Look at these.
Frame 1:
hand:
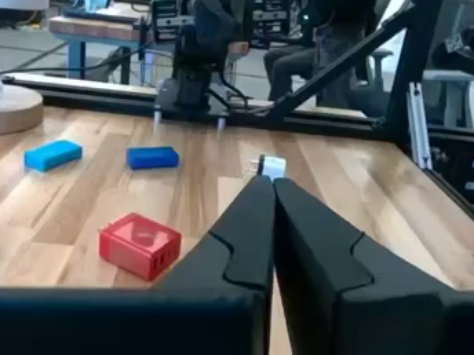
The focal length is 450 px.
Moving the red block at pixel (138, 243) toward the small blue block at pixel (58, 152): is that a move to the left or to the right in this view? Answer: left
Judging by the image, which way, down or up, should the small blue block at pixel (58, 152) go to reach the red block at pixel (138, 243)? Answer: down
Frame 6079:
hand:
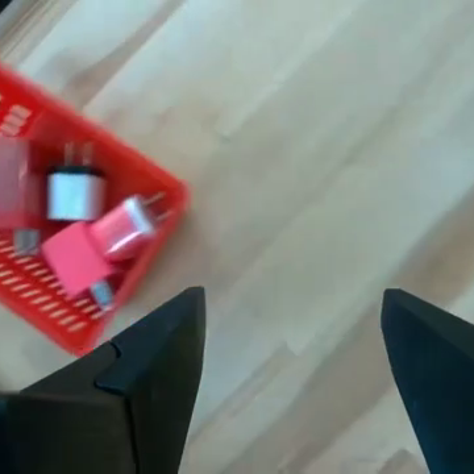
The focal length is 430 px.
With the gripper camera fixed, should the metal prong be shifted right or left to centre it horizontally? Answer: right
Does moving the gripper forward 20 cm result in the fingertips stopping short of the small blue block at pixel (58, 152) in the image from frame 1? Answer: Yes.
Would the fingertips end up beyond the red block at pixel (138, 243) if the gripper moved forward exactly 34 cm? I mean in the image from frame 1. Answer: Yes.
